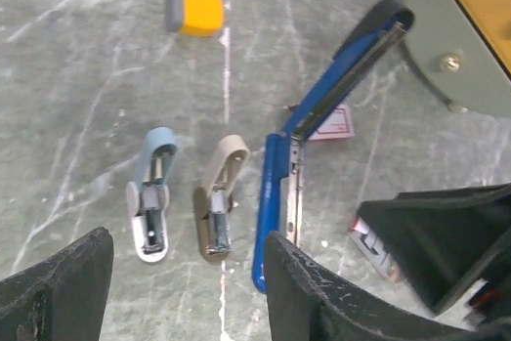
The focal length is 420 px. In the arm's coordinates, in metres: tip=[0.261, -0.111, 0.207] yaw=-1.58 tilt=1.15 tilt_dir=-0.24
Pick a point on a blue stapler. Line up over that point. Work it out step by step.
Blue stapler: pixel (146, 192)
Going straight down, the gripper lands at: (78, 256)
Error right in the picture ≈ 0.045 m
Error up in the picture ≈ 0.050 m
Picture right, in the arm's axes = (cos(yaw), sin(yaw)) = (cos(-1.58), sin(-1.58)) = (-0.009, -1.000)
Picture up, in the arm's axes = (-sin(yaw), cos(yaw)) = (1.000, -0.009)
Move = error right × picture right + error up × picture up = 0.045 × (-0.009, -1.000) + 0.050 × (1.000, -0.009) = (0.050, -0.045) m
Goal = tip + move = (0.261, -0.111) + (0.050, -0.045) = (0.311, -0.156) m
Distance to move = √(0.050² + (-0.045)²) = 0.067 m
Lined up to begin with (within 0.02 m)? 0.067 ≥ 0.02, so no
